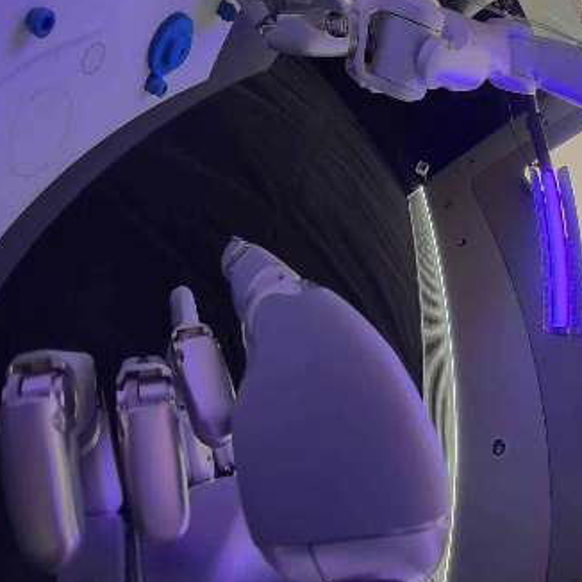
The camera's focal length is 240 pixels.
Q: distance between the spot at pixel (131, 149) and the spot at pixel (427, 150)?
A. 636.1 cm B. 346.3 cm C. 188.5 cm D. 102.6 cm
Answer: B
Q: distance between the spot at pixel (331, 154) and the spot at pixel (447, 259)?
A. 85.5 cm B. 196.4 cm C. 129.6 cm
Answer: C
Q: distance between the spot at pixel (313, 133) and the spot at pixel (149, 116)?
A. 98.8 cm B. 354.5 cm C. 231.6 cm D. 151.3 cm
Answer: D
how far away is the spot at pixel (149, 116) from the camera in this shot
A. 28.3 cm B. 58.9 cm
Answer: A
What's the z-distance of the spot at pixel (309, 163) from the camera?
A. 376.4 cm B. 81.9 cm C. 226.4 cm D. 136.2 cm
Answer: D
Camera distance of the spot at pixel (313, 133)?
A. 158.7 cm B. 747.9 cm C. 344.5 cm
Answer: A
